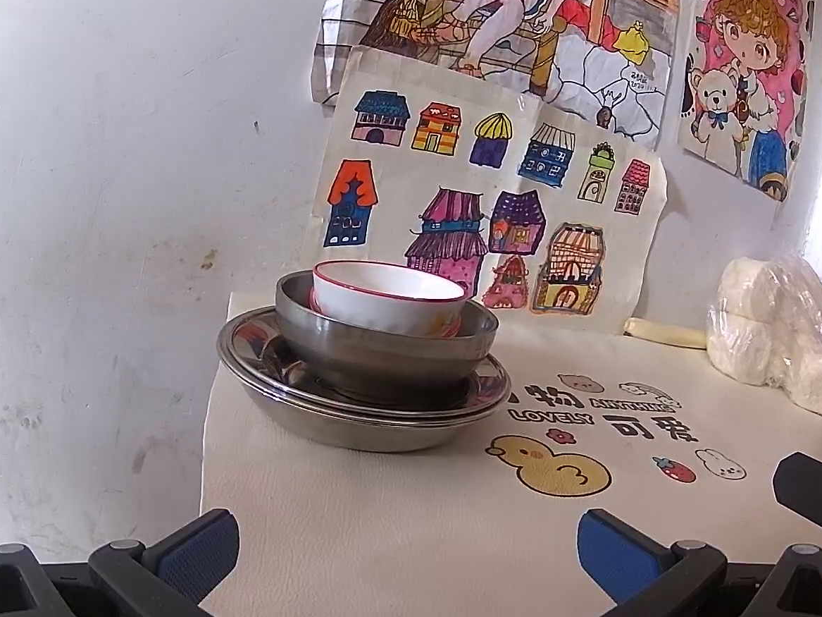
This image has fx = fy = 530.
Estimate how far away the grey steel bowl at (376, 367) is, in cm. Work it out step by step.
Actual size ~ 10.7 cm
Opposite edges: (278, 324), (480, 363)
Apparent size = sqrt((480 - 278)**2 + (363 - 324)**2) = 206 px
Distance from the camera = focal length * actual size / apparent size = 530 * 10.7 / 206 = 27.5 cm
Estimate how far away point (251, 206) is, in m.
0.425
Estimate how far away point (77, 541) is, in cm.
51.7
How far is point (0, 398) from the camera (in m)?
0.422
